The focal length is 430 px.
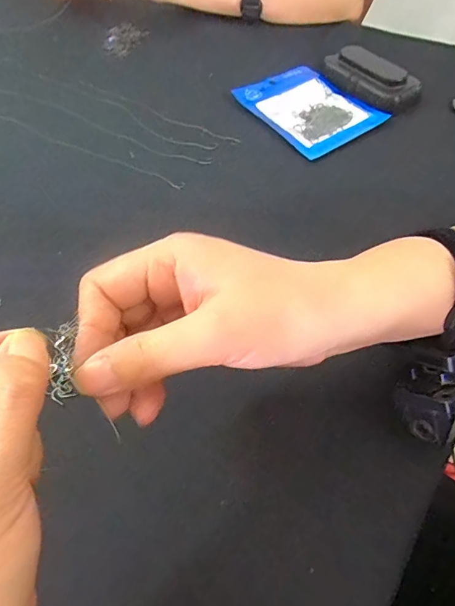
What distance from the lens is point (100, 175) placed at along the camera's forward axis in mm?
395

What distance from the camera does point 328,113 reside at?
0.423 metres

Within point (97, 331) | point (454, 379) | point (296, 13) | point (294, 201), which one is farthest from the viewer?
point (296, 13)

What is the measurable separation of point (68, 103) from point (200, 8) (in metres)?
0.238

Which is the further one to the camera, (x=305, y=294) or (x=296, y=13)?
(x=296, y=13)

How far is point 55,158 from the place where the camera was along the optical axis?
41.1 centimetres

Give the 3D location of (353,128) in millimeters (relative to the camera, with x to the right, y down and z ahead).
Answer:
(122, -169, 407)

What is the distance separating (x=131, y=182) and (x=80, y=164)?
0.061m

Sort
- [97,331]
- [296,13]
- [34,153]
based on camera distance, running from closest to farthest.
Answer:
[97,331]
[34,153]
[296,13]

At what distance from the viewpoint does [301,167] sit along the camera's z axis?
38.3cm

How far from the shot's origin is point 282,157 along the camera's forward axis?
389mm

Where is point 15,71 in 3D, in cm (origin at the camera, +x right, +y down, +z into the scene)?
(-25.7, -28.1, 51.8)

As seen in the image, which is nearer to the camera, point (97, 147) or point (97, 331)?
point (97, 331)

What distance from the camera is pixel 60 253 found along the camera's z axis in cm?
34.4

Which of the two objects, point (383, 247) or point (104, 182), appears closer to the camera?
point (383, 247)

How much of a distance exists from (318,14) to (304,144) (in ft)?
0.939

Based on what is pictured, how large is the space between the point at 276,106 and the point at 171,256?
0.322m

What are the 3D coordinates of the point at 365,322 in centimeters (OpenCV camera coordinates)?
(6.3, 0.9, 19.2)

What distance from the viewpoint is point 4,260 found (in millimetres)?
347

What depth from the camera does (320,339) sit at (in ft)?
0.606

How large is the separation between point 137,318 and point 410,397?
14.3cm

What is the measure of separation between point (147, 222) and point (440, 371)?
246 mm

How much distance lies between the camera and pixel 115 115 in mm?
453
